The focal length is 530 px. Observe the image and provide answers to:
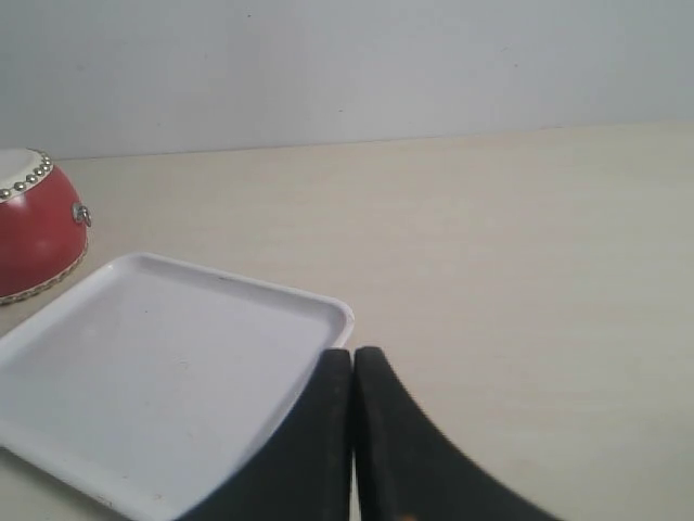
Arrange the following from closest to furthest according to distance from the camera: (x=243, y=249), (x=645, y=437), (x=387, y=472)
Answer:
(x=387, y=472), (x=645, y=437), (x=243, y=249)

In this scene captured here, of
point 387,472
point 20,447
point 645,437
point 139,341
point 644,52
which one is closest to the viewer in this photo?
point 387,472

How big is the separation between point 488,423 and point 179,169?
1.672 ft

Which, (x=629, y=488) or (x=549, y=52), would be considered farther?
(x=549, y=52)

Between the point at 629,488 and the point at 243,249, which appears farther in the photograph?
the point at 243,249

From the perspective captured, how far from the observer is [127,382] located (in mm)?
377

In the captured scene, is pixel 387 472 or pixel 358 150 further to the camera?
pixel 358 150

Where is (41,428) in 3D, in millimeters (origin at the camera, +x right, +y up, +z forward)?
(-198, -123, 352)

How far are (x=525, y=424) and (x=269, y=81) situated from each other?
499mm

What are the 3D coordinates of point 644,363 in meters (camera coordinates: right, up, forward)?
(0.194, -0.080, 0.349)

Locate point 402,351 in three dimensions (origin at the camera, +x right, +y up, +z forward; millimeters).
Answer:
(41, -79, 378)

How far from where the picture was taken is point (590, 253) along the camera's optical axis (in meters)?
0.450

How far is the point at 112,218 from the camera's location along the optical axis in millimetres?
593

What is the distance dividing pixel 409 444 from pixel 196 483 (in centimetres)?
27.1

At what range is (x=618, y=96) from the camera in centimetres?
63.0

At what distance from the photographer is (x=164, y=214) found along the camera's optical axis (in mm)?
589

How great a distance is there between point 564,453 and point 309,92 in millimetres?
499

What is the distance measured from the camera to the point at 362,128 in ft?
2.247

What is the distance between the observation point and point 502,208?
1.713 ft

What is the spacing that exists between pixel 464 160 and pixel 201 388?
0.397 m

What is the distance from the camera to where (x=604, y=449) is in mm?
302

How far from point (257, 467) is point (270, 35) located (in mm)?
621

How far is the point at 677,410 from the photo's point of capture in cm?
31.8
